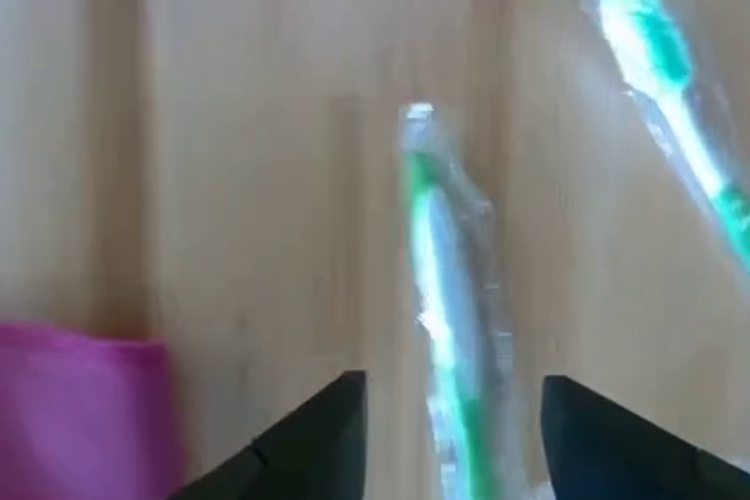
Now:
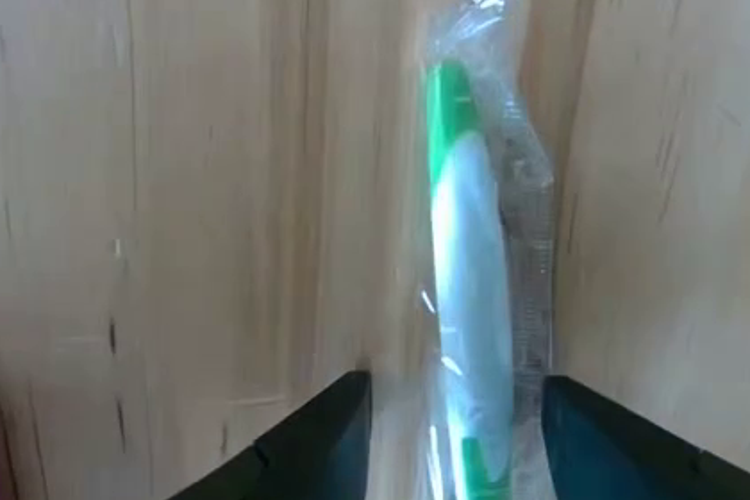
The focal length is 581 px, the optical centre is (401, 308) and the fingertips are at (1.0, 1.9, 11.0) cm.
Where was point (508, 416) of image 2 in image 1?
[480, 365]
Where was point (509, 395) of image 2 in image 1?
[481, 352]
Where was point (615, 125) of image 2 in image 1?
[525, 178]
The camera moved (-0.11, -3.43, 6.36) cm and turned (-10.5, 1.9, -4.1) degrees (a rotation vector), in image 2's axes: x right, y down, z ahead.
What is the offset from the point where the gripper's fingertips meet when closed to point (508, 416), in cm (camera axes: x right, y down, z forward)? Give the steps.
In image 1: (480, 365)
Lens distortion: small
With the camera's turn undone = (480, 365) rotated by (10.5, -1.9, 4.1) degrees = (460, 263)
Disparity in y = 263 − 416 = -153 px
Pixels from centre = 263 − 308 = -45 px
Depth = (focal length × move down − pixels from centre × move ahead) / disparity = (581 × (-3.43) − (-45) × 6.36) / (-153) = (-1992.83 − (-286.2)) / (-153) = -1706.63 / (-153) = 11.2 cm
Right of the camera = (x − centre x) × depth / focal length = (508 − 401) × 11.2 / 581 = 2.1 cm
Down from the camera = (y − centre y) × depth / focal length = (416 − 308) × 11.2 / 581 = 2.1 cm
Offset = (right, down, depth) − fingertips = (2.1, 2.1, 11.2) − (1.0, 1.9, 11.0) = (1.1, 0.2, 0.2) cm
Between the fingers? yes
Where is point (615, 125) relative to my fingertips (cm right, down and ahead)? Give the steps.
In image 1: (525, 178)
Lens distortion: small
With the camera's turn undone = (525, 178) rotated by (10.5, -1.9, 4.1) degrees = (525, 71)
Disparity in x = 525 − 615 = -90 px
Pixels from centre = 525 − 401 = 124 px
Depth = (focal length × move right − pixels from centre × move ahead) / disparity = (581 × (-0.11) − 124 × 6.36) / (-90) = (-63.91 − 788.64) / (-90) = -852.55 / (-90) = 9.5 cm
Right of the camera = (x − centre x) × depth / focal length = (615 − 401) × 9.5 / 581 = 3.5 cm
Down from the camera = (y − centre y) × depth / focal length = (125 − 308) × 9.5 / 581 = -3.0 cm
Offset = (right, down, depth) − fingertips = (3.5, -3.0, 9.5) − (1.0, 1.9, 11.0) = (2.5, -4.9, -1.5) cm
Between the fingers? no
